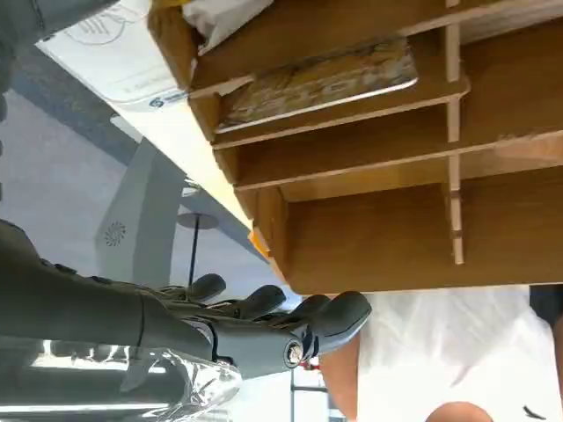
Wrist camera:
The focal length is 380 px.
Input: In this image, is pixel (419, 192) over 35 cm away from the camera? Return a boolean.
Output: False
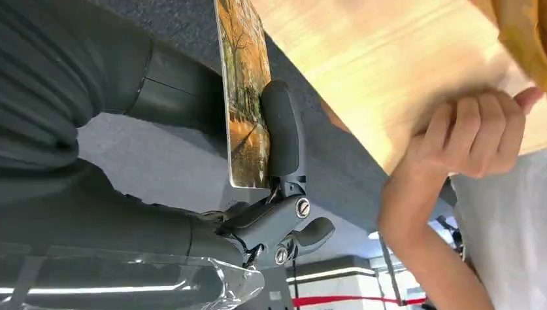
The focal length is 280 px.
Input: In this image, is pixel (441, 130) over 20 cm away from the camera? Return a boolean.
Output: True
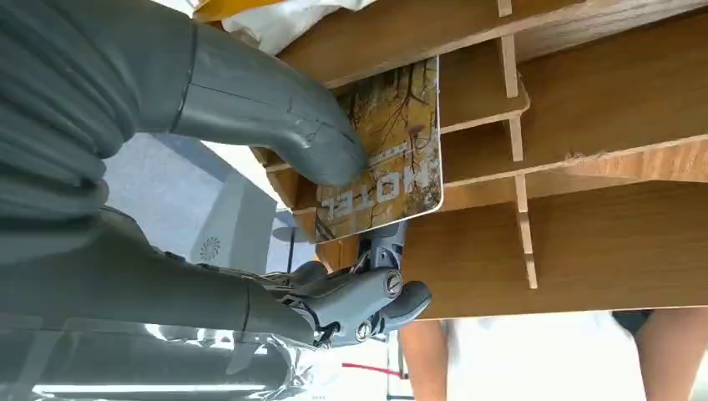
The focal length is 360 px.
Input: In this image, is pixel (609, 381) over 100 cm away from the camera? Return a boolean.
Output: False
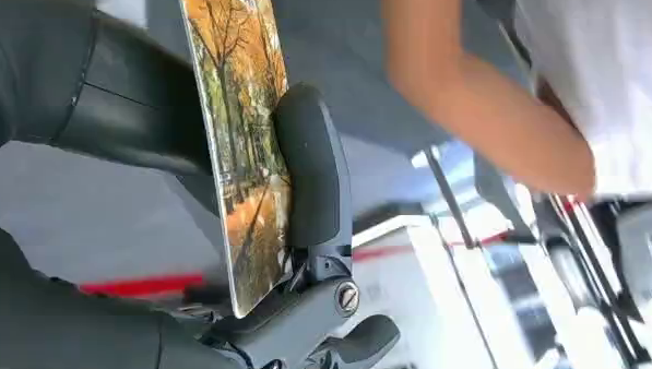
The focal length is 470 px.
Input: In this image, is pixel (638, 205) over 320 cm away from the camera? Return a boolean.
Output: False
